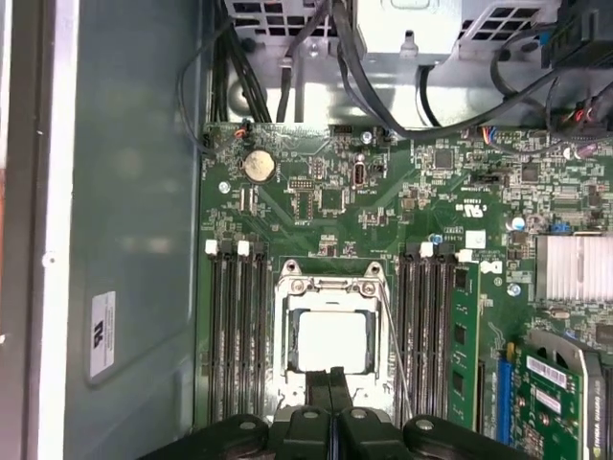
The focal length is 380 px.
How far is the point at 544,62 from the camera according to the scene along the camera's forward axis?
20.9 centimetres

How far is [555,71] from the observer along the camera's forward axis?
229 millimetres

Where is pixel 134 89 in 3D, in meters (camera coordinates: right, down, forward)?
(-0.074, -0.063, 0.165)

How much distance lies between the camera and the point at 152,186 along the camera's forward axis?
188 mm

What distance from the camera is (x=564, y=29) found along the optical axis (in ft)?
0.634

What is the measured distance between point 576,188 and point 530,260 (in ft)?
0.188

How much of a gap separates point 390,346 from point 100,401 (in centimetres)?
17.3

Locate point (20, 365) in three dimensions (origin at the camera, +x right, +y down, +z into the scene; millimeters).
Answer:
(-79, 36, 104)

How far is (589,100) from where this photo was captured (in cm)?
24.8

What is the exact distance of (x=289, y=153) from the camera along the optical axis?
0.838 ft

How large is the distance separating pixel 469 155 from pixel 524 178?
0.039 m

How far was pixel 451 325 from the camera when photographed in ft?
0.797

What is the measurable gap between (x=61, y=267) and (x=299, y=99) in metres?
0.207

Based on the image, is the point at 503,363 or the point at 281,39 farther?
the point at 281,39

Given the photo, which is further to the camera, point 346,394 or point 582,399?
point 582,399

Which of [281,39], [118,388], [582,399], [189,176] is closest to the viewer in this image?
[118,388]

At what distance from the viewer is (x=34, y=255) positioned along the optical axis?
10.5cm

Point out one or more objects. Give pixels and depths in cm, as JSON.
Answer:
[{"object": "green motherboard", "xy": [316, 205], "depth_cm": 25.4}]
